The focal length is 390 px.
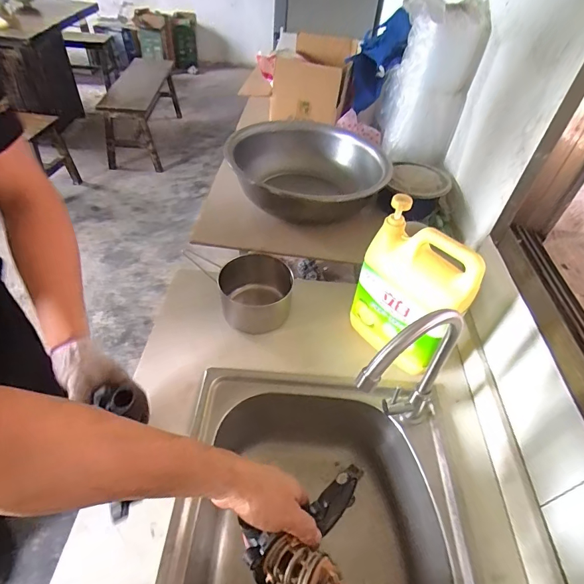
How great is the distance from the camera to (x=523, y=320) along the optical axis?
59.1 centimetres

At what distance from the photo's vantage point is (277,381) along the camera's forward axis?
0.688 meters

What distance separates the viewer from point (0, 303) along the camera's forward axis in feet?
2.177

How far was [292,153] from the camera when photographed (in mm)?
1034

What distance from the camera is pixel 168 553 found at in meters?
0.487

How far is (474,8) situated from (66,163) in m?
2.217

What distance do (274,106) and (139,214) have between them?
1.453m

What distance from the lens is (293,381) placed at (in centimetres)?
69.3

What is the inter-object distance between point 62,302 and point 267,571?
0.444m

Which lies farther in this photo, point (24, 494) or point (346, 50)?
point (346, 50)

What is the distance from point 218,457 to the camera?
0.374 m

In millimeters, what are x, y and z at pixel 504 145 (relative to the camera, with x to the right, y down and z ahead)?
(421, -290, 767)

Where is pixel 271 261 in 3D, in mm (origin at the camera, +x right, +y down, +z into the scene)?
(-41, -61, 766)

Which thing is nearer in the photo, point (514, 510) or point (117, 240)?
point (514, 510)

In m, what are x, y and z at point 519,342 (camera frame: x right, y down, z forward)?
(0.350, 0.077, 0.595)

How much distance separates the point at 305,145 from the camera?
1.043m

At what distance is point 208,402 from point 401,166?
741 mm

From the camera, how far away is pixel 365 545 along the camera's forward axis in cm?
67.3

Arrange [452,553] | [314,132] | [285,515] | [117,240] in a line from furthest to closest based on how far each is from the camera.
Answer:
[117,240], [314,132], [452,553], [285,515]

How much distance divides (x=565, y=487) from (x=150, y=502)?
1.749 ft

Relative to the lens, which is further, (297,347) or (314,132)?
(314,132)

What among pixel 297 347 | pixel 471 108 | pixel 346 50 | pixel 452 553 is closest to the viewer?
pixel 452 553

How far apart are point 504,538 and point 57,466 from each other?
0.585 metres
